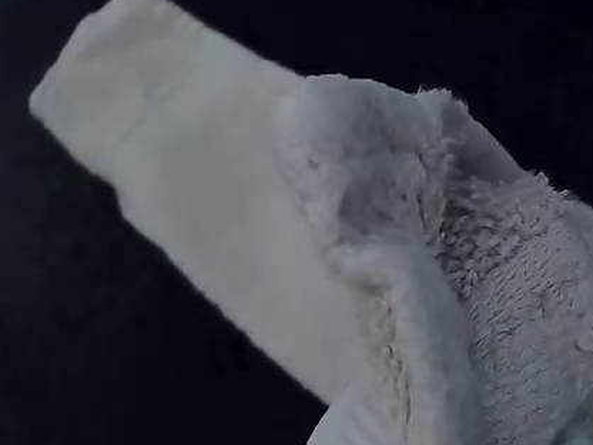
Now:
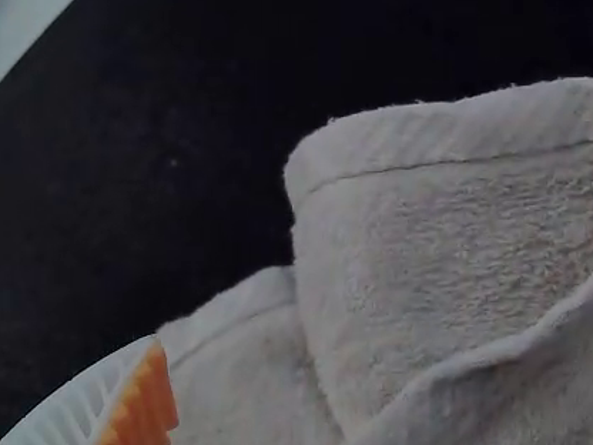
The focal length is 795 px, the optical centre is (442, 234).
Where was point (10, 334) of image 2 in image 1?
out of view
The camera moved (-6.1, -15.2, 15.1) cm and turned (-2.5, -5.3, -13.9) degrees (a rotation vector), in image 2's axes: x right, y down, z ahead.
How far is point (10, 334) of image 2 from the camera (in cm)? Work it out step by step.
In image 1: out of view, so can't triangulate
Estimated depth ≈ 30.0 cm
